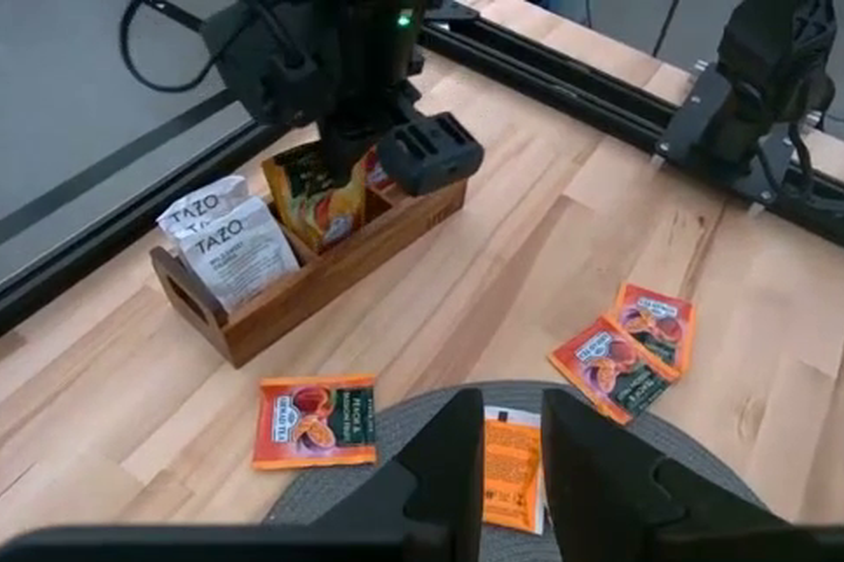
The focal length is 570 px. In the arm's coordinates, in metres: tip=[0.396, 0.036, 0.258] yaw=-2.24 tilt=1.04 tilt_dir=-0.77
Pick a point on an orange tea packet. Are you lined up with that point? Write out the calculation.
Orange tea packet: at (316, 409)
Going straight down, the gripper lands: below the image
Error right in the image: about -0.069 m
Error up in the image: about 0.137 m
Image right, in the arm's axes = (cos(yaw), sin(yaw)) = (cos(-2.24), sin(-2.24)) = (-0.620, -0.784)
Image up, in the arm's axes = (-sin(yaw), cos(yaw)) = (0.784, -0.620)
Move = error right * image right + error up * image up = -0.069 * (-0.620, -0.784) + 0.137 * (0.784, -0.620) = (0.150, -0.031) m
Goal = tip + move = (0.396, 0.036) + (0.150, -0.031) = (0.546, 0.005) m
Distance to move = sqrt(0.150^2 + (-0.031)^2) = 0.153 m
Lined up (within 0.02 m)? 0.153 >= 0.02, so no
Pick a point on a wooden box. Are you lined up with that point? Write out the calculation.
Wooden box: at (401, 217)
Going straight down, the gripper lands: below the image
Error right in the image: about -0.025 m
Error up in the image: about 0.284 m
Image right, in the arm's axes = (cos(yaw), sin(yaw)) = (cos(-2.24), sin(-2.24)) = (-0.620, -0.784)
Image up, in the arm's axes = (-sin(yaw), cos(yaw)) = (0.784, -0.620)
Move = error right * image right + error up * image up = -0.025 * (-0.620, -0.784) + 0.284 * (0.784, -0.620) = (0.238, -0.156) m
Goal = tip + move = (0.396, 0.036) + (0.238, -0.156) = (0.634, -0.120) m
Distance to move = sqrt(0.238^2 + (-0.156)^2) = 0.285 m
Lined up (within 0.02 m)? 0.285 >= 0.02, so no
